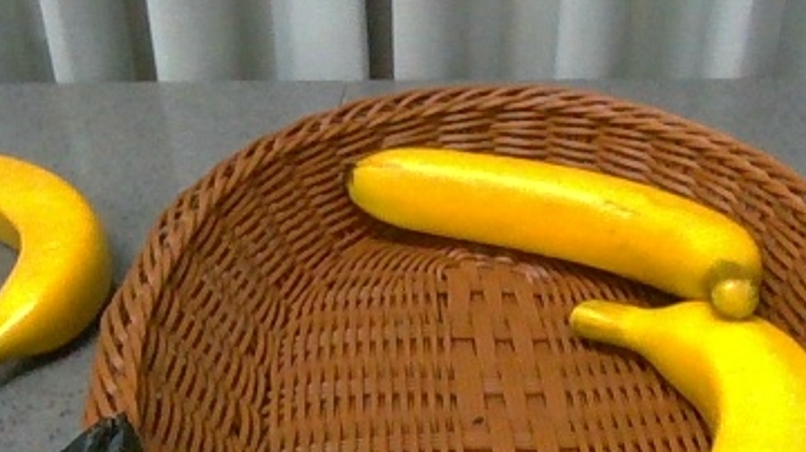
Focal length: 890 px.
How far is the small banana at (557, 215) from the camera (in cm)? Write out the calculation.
Actual size ≈ 17.5 cm
Edges: (361, 161), (760, 271)
Size in pixels = sqrt((760 - 361)^2 + (271 - 161)^2) = 414 px
Depth = focal length * actual size / size in pixels = 890 * 17.5 / 414 = 37.6 cm
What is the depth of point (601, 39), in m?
0.642
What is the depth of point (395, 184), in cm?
39.5
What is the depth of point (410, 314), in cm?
37.0
